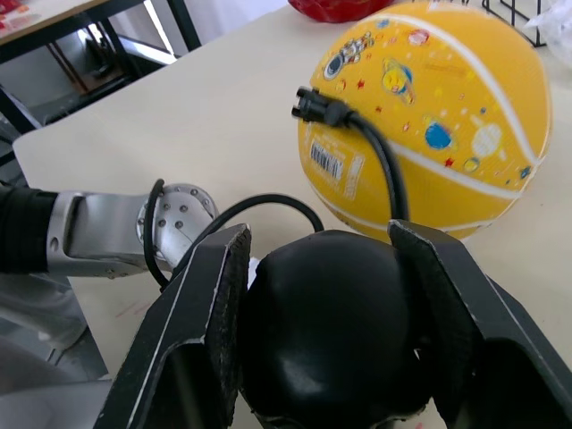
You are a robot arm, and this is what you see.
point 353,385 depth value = 0.064 m
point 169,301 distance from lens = 0.065 m
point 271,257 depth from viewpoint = 0.087 m
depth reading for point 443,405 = 0.068 m
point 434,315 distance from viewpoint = 0.071 m
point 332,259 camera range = 0.080 m
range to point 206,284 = 0.067 m
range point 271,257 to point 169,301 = 0.029 m
